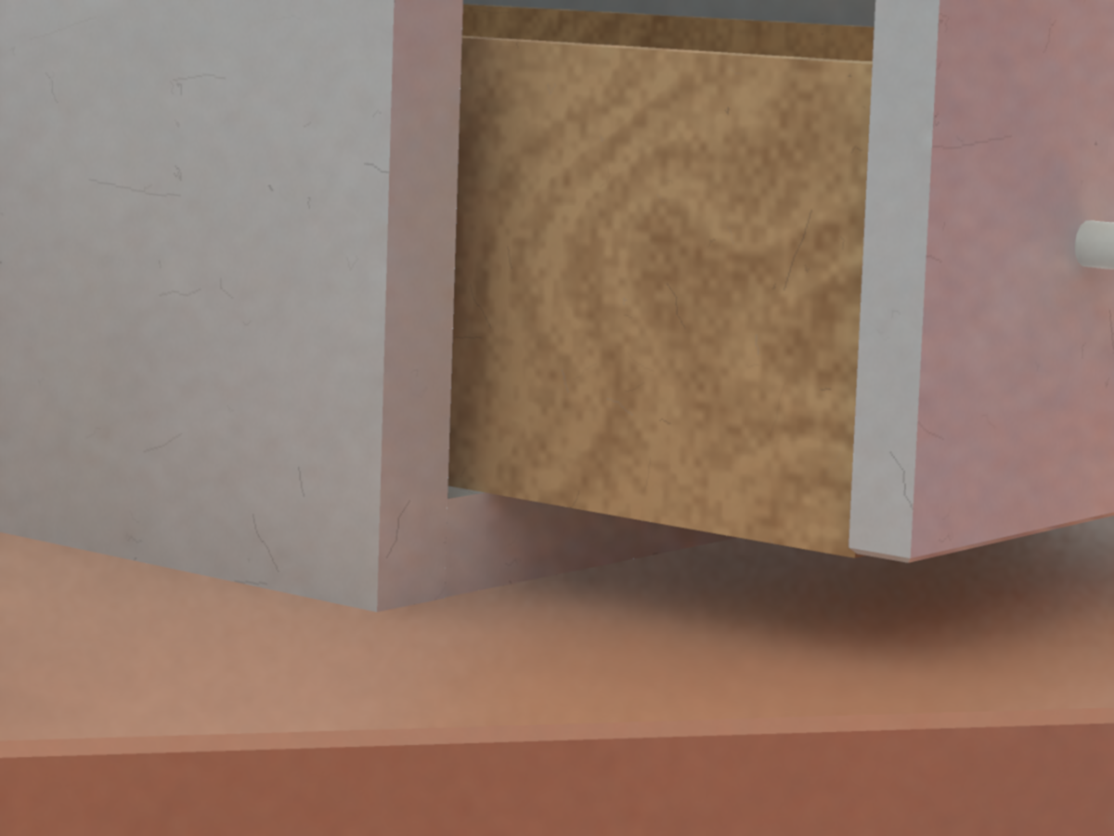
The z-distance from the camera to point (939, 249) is 52.6 cm.
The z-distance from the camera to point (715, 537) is 64.6 cm.
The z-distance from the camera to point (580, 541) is 61.3 cm.
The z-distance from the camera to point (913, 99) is 52.2 cm.
